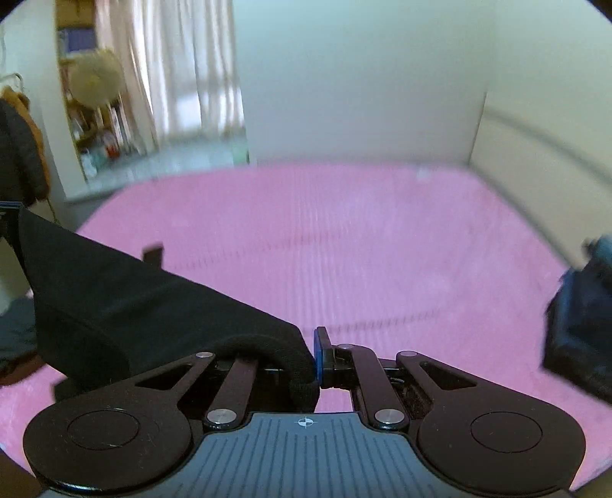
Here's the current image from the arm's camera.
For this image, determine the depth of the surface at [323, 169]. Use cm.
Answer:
About 125.4 centimetres from the camera.
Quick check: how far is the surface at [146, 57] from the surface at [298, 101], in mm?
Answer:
Approximately 1220 millimetres.
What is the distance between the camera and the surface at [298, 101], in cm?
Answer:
That's 103.7 centimetres.
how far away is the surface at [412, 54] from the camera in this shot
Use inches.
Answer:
Around 34.2 inches.
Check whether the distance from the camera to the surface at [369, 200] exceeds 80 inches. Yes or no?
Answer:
no
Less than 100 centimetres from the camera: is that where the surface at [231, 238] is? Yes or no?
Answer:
yes
